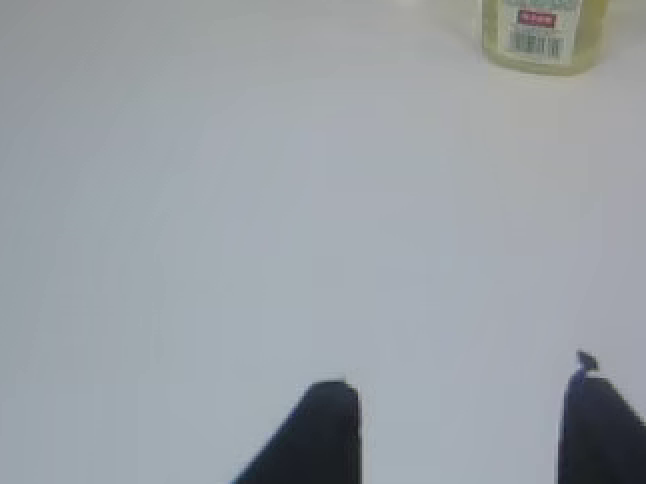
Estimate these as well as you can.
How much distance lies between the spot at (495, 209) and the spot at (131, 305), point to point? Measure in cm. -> Roughly 16.1 cm.
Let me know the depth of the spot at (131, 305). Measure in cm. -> Roughly 42.4 cm.
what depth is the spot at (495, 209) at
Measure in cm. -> Roughly 43.4 cm.
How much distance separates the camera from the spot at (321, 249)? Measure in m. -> Roughly 0.430 m.
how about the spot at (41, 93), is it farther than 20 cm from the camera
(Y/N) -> Y.
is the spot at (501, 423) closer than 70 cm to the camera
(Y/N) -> Y.
